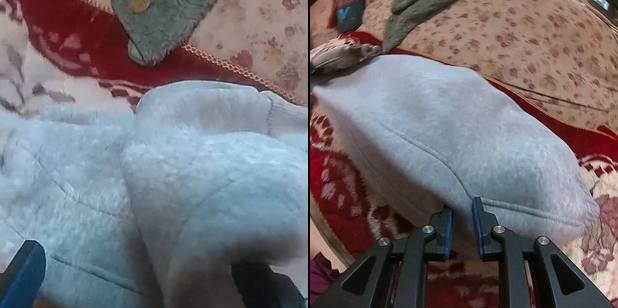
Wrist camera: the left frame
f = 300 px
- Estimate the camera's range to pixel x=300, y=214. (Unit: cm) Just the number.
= 8.8
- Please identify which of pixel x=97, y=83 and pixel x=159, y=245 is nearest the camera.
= pixel x=159, y=245
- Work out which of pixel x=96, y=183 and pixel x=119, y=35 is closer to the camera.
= pixel x=96, y=183
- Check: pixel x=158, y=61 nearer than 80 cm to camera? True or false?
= True.
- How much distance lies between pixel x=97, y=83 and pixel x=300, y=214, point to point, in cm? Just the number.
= 32.5
